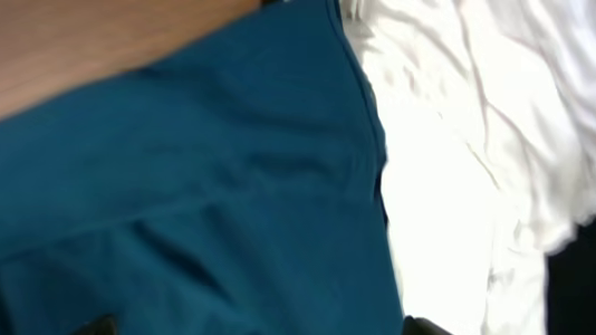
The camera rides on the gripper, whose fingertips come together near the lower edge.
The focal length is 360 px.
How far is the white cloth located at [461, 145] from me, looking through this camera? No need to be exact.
260 mm

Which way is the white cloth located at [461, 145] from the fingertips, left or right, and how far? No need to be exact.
139 mm right

